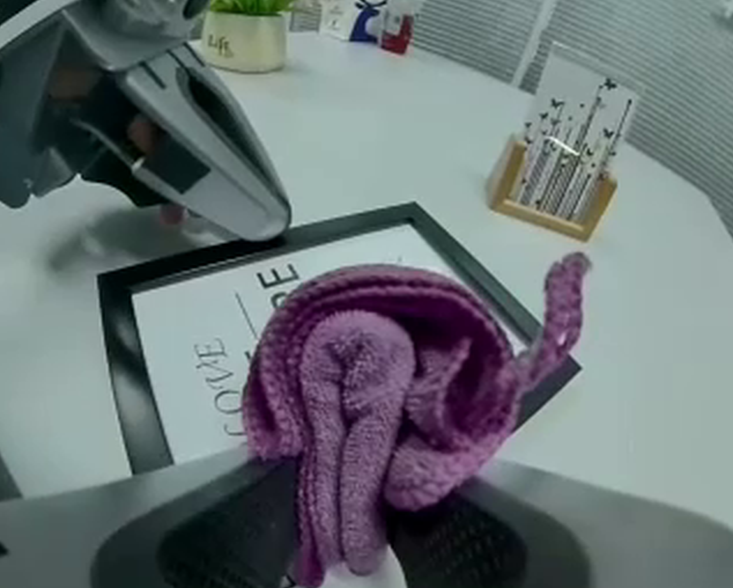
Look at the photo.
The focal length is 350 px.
(1) Give the depth of the spot at (x=389, y=237) relative to the camera. Answer in cm.
Solution: 21.9 centimetres, roughly.
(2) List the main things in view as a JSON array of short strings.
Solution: ["purple cloth", "black picture frame", "robot gripper holding the cloth", "second grey and black gripper", "potted green plant", "clear panel with butterfly and stem designs in a wooden holder", "small red object", "white table", "window blinds"]
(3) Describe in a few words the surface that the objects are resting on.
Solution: A smooth white tabletop
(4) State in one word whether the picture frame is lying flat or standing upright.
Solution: Flat
(5) closer one? the spot at (x=606, y=114) / the cloth near (x=382, y=383)
Solution: The cloth near (x=382, y=383) is nearer the lens.
